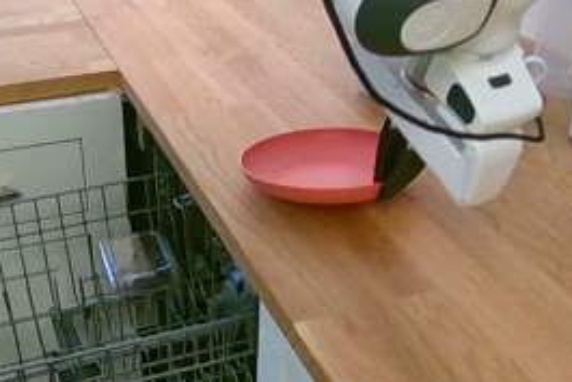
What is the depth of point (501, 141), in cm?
65.8
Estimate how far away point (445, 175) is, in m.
0.708
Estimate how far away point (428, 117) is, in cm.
71.0
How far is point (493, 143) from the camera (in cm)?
65.5
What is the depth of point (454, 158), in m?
0.692
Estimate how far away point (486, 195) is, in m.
0.692
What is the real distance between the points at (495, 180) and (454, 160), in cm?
3.7
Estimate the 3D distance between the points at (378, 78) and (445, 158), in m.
0.108
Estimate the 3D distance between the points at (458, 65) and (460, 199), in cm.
11.5
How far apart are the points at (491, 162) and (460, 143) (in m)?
0.033
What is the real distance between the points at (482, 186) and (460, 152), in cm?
3.4
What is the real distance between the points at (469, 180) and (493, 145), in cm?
3.5
